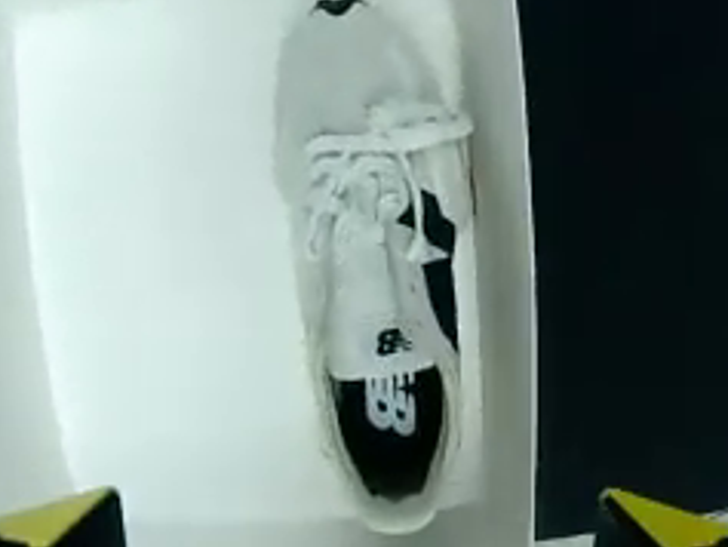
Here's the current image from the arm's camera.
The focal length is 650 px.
With the shoe as the reference, is the shoebox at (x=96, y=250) to its left or right in the image?
[A] right
[B] left
B
Is the measured width of the shoe below 5 centimeters?
[A] No
[B] Yes
A
